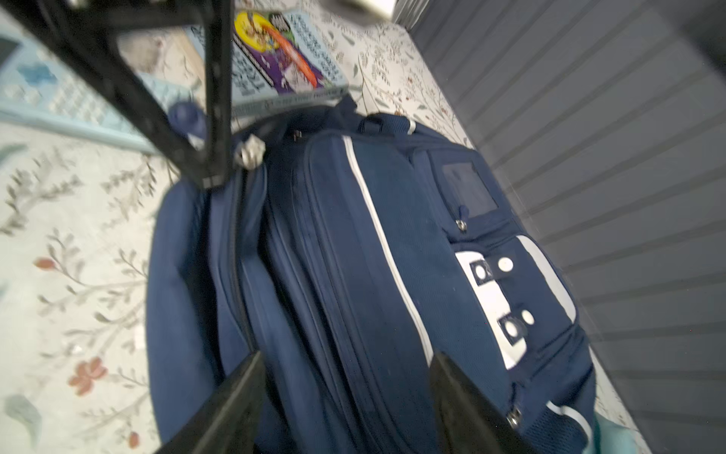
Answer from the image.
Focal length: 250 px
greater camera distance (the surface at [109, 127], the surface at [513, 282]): surface at [513, 282]
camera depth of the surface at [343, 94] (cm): 40.0
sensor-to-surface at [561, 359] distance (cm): 26.6
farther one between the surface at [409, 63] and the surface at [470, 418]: surface at [409, 63]
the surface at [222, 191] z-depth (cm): 12.7
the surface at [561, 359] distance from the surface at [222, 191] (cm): 35.0
